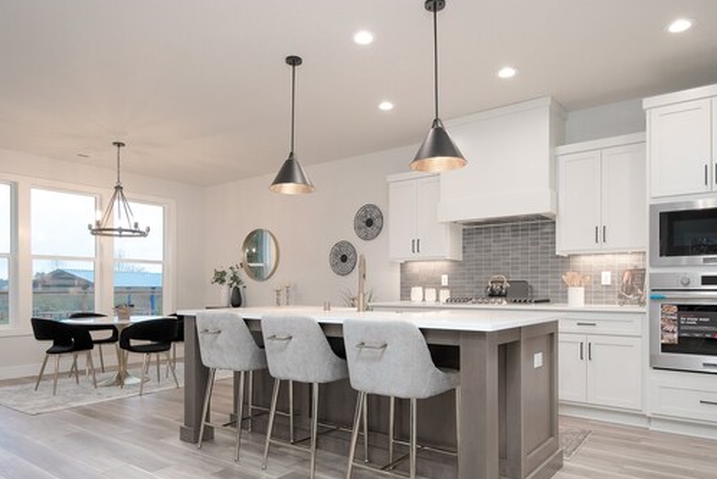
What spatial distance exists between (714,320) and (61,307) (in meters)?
7.00

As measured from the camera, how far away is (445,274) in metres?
5.70

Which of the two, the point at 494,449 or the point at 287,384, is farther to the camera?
the point at 287,384

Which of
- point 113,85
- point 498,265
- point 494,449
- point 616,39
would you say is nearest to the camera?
point 494,449

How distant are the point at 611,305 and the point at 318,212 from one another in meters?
3.81

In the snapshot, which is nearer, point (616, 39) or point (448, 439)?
point (448, 439)

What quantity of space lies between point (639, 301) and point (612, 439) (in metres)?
1.35

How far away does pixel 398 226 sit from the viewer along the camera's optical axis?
226 inches

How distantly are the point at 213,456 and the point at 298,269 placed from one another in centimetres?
395

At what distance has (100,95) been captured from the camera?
4.49 metres

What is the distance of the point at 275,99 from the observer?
4633 millimetres

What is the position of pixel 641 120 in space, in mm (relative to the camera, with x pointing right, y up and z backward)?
(2463, 1036, -4621)

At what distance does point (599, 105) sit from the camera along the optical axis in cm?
480

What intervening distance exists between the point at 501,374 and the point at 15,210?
6.17 m

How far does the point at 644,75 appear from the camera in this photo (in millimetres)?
4114

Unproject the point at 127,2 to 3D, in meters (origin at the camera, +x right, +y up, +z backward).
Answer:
(-1.31, 1.35, -3.06)

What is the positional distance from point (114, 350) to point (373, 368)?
589 cm

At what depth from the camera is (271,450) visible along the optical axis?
3389mm

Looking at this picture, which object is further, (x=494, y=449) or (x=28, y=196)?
(x=28, y=196)

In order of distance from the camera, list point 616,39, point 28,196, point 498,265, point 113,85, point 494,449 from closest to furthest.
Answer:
point 494,449 → point 616,39 → point 113,85 → point 498,265 → point 28,196

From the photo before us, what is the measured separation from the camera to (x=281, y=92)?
4.47 m

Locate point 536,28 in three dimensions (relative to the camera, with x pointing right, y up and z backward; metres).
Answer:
(1.12, 1.33, -3.37)

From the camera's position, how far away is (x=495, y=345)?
2.45 m
